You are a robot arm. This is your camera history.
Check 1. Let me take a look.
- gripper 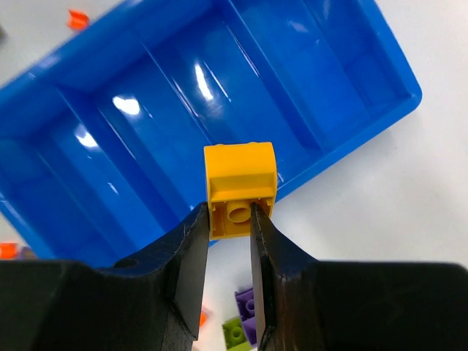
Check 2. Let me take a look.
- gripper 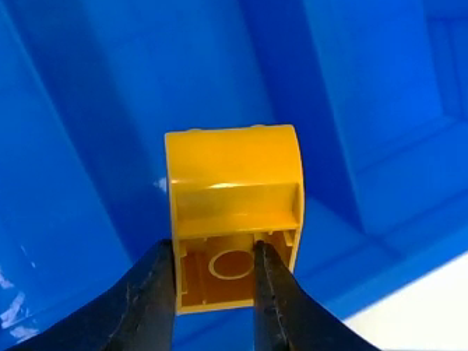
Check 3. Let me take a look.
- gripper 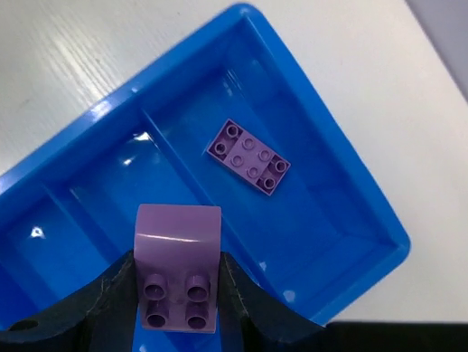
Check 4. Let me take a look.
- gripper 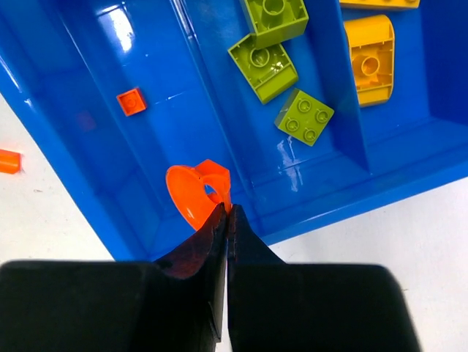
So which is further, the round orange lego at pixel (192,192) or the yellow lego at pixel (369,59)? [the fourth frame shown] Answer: yellow lego
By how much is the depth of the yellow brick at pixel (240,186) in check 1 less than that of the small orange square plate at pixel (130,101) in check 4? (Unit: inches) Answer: 3.2
